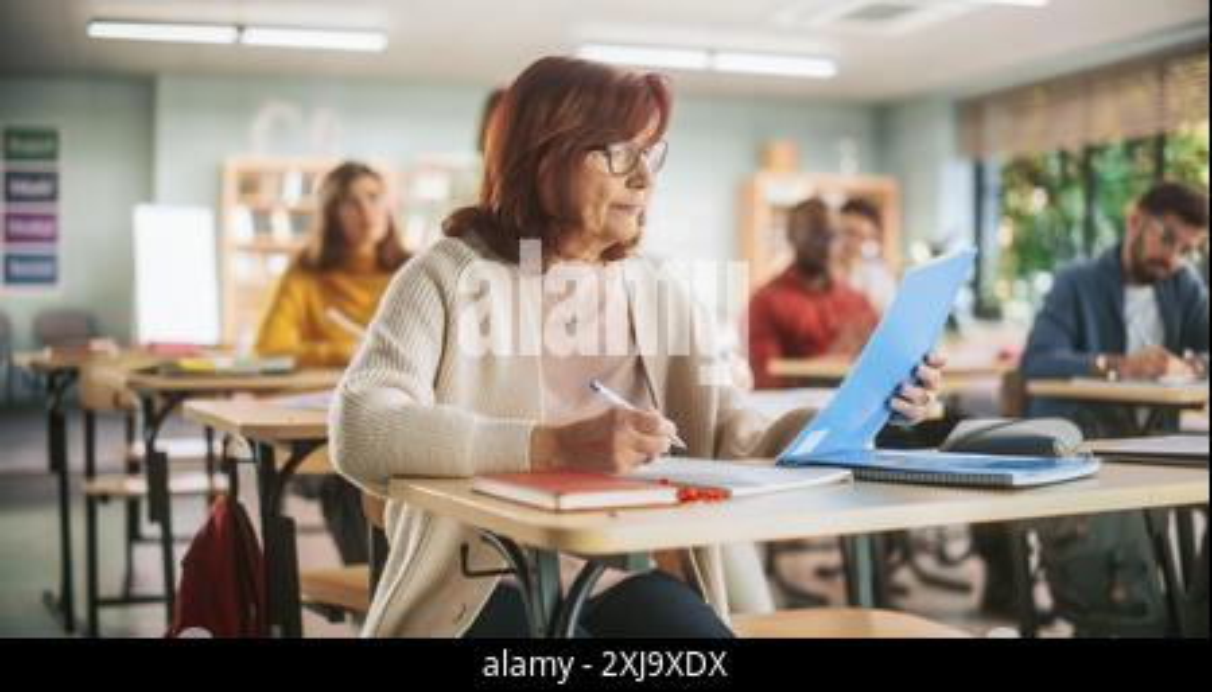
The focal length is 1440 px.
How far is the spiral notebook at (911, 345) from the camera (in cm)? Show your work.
Opposite edges: (778, 459), (1098, 461)
Physical size ≈ 29.8 cm
Size in pixels = √((1098 − 778)² + (461 − 459)²) = 320 px
Depth = focal length × physical size / size in pixels = 1440 × 29.8 / 320 = 134.1 cm
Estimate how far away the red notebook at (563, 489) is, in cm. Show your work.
Opposite edges: (473, 491), (678, 491)
Physical size ≈ 16.0 cm
Size in pixels = 678 − 473 = 205 px
Depth = focal length × physical size / size in pixels = 1440 × 16.0 / 205 = 112.4 cm
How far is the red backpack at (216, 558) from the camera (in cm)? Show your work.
Opposite edges: (219, 495), (219, 637)
Physical size ≈ 18.7 cm
Size in pixels = 637 − 495 = 142 px
Depth = focal length × physical size / size in pixels = 1440 × 18.7 / 142 = 189.6 cm
